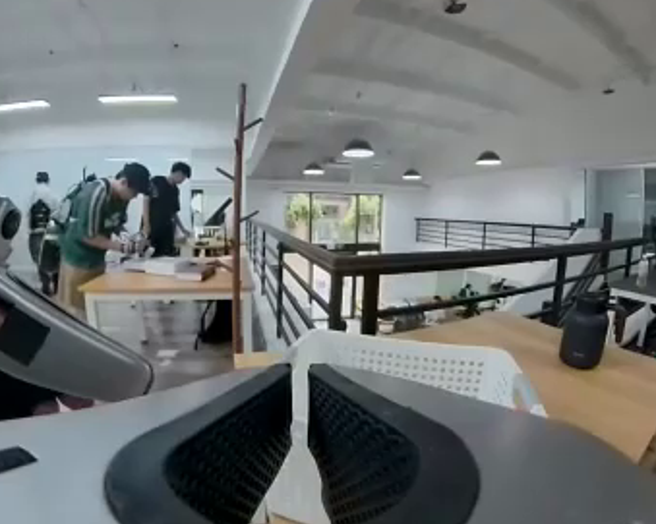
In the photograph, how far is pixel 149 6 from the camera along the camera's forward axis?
6.600ft

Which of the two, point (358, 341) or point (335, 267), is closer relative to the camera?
point (358, 341)

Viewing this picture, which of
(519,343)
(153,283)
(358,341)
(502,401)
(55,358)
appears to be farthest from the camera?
(153,283)

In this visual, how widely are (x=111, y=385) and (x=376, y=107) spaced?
5701mm

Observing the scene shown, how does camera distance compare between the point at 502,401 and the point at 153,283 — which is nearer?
the point at 502,401

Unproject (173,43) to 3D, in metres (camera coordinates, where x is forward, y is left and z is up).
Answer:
(2.723, 1.927, 2.709)

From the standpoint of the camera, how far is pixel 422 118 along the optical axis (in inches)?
204.09

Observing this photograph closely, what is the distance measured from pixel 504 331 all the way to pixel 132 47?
15.058 ft

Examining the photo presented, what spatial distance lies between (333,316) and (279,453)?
105.0 cm

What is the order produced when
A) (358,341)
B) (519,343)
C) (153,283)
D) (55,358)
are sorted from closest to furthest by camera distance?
(55,358) → (358,341) → (519,343) → (153,283)

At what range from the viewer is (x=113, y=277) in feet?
5.094

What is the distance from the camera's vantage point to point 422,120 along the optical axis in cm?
520.8

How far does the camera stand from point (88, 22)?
1941 millimetres

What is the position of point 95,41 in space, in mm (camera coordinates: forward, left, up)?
(2299, 2847, 2639)

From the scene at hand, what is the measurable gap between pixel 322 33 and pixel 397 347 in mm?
1558

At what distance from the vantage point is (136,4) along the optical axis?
1.921 m

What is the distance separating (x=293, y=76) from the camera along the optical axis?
1.795 meters

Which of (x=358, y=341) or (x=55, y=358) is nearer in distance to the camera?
(x=55, y=358)

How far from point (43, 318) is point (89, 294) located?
1645mm

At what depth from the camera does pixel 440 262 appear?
3.982ft

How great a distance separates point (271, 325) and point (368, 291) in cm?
168.5

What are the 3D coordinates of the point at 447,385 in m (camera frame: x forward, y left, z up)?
(0.488, -0.209, -0.219)

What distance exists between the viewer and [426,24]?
287.4 centimetres
